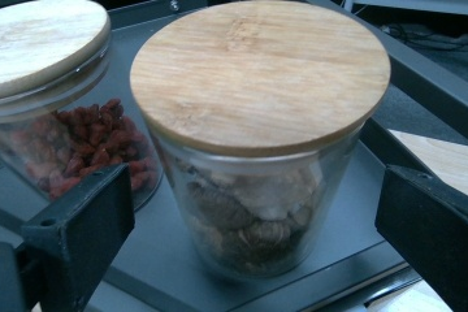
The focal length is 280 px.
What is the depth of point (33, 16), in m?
0.113
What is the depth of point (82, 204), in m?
0.066
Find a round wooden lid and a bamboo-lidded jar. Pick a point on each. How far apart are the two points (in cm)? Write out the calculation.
Round wooden lid: pixel (27, 42), depth ≈ 9.7 cm
Bamboo-lidded jar: pixel (259, 76), depth ≈ 7.0 cm
Difference across the image ≈ 7.9 cm
Depth difference = 9.7 − 7.0 = 2.7 cm
Distance = √(difference across the image² + depth difference²) = √(7.9² + 2.7²) = 8.3 cm
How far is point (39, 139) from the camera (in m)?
0.100
